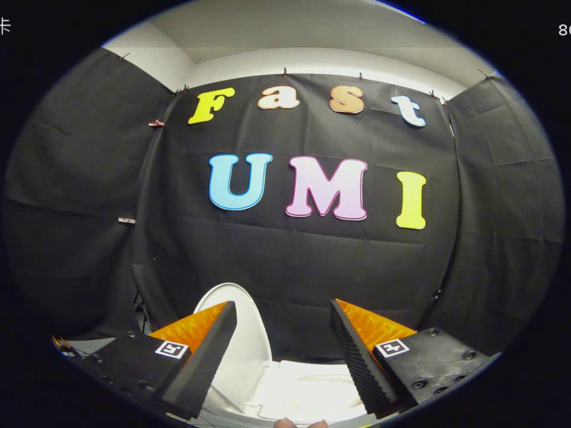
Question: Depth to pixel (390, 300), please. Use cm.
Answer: The camera is 71.1 centimetres from pixel (390, 300).

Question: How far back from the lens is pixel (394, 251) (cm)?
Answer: That's 74.0 centimetres.

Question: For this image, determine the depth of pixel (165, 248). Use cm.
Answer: It's 89.7 centimetres away.

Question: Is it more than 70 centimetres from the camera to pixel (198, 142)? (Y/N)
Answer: Y.

